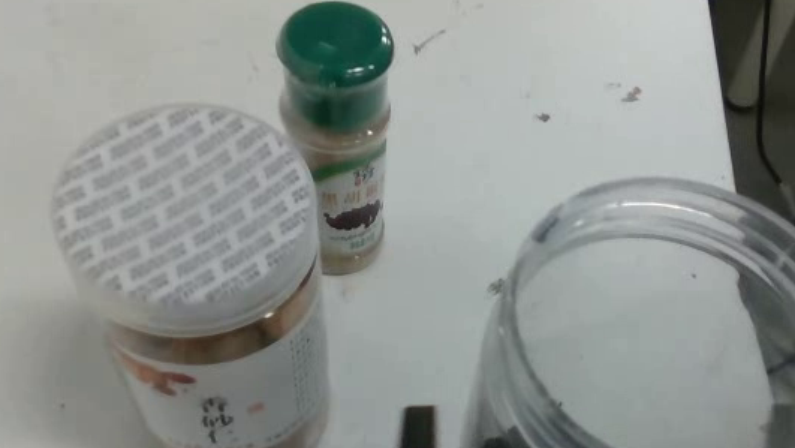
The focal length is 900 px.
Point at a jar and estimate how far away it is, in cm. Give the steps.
Pixel: (181, 212)
Edges: (108, 336), (317, 249)
Size in the image = √((317 - 108)² + (336 - 249)²) = 226 px
Physical size ≈ 5.7 cm
Depth = focal length · physical size / size in the image = 900 · 5.7 / 226 = 22.7 cm
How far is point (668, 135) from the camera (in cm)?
41.8
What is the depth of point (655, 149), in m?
0.413
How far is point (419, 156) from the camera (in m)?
0.398
